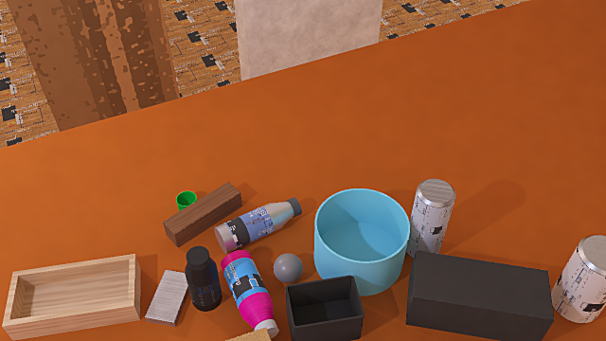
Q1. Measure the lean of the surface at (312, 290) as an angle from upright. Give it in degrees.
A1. 0°

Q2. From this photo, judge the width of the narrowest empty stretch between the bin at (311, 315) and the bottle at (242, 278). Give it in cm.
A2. 1.6 centimetres

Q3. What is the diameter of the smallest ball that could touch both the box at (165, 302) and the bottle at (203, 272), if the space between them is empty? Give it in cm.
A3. 0.7 centimetres

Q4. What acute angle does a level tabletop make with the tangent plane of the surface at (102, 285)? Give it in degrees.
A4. 0°

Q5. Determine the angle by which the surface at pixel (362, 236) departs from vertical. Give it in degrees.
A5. 90°

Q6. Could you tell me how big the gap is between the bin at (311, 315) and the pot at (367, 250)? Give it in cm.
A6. 0.6 centimetres

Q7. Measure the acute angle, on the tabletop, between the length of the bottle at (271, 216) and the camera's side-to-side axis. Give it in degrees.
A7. 31°

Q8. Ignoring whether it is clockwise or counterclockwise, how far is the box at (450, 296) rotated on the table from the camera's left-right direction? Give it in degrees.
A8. 11°

